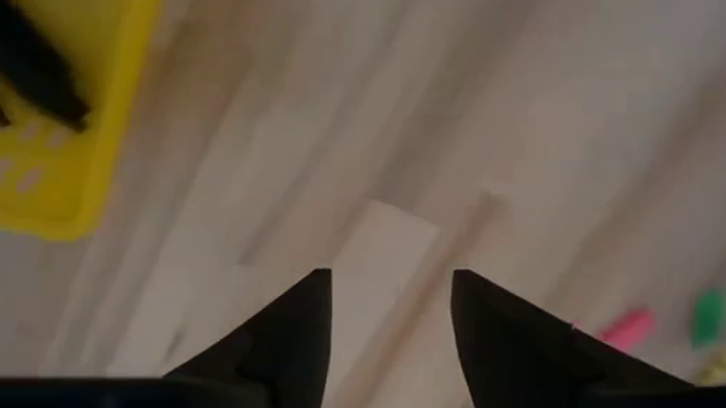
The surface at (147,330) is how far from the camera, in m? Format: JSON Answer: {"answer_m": 0.193}
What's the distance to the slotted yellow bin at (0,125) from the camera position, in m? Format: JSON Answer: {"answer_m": 0.128}
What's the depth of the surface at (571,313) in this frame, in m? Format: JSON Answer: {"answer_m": 0.279}
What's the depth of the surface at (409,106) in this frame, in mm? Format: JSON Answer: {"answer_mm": 187}
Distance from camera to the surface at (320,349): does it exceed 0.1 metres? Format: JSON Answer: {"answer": false}
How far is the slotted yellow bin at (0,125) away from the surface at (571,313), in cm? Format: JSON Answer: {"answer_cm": 28.9}
